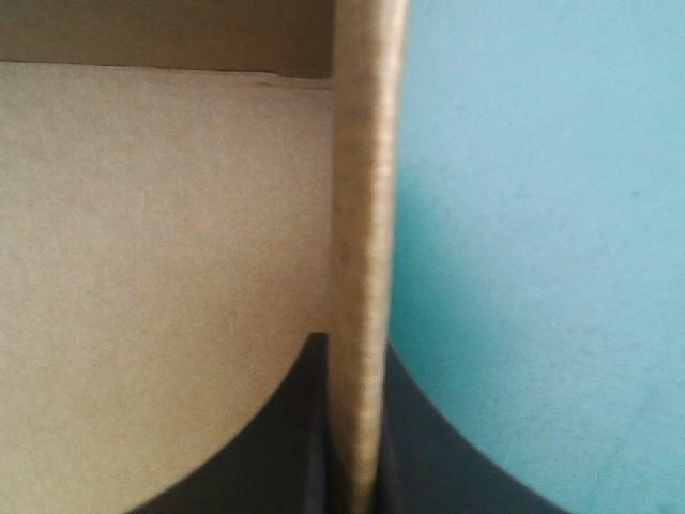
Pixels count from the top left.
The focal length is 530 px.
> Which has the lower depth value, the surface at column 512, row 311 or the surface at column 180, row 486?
surface at column 180, row 486
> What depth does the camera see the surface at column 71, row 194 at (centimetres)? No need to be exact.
17
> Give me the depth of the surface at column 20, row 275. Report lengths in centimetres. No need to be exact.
17
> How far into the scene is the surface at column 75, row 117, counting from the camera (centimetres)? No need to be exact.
17
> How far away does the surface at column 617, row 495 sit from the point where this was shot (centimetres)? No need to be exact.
25
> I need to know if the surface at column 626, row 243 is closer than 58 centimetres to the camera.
yes
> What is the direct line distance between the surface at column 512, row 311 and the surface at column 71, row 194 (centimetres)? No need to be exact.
20
